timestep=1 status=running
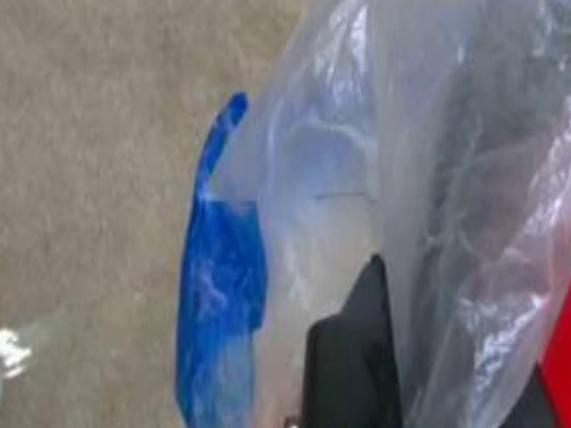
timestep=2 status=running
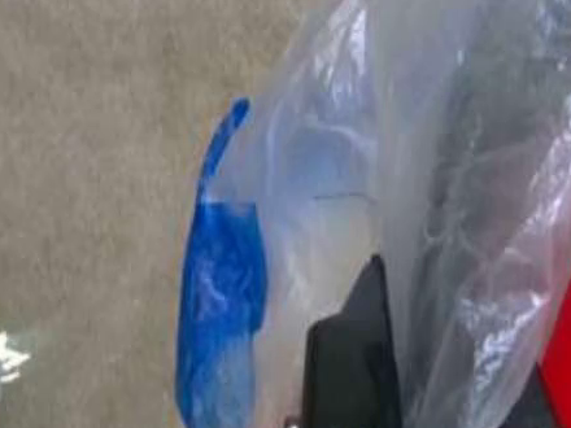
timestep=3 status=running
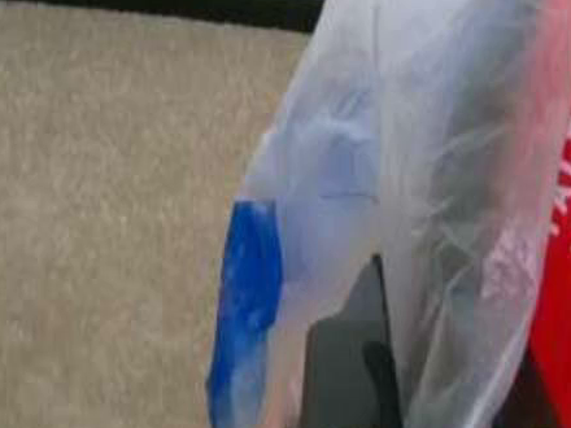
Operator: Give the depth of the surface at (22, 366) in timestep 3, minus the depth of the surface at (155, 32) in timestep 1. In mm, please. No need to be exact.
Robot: -222mm
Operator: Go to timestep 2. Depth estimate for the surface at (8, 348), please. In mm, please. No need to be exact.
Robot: approximately 538mm
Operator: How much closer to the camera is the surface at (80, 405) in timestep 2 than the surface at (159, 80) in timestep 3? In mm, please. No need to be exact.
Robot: 199mm
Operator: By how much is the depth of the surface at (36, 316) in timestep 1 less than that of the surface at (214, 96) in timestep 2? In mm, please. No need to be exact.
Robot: 207mm
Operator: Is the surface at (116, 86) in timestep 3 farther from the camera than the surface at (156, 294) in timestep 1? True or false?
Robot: true
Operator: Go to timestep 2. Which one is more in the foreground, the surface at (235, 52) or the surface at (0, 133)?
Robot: the surface at (0, 133)
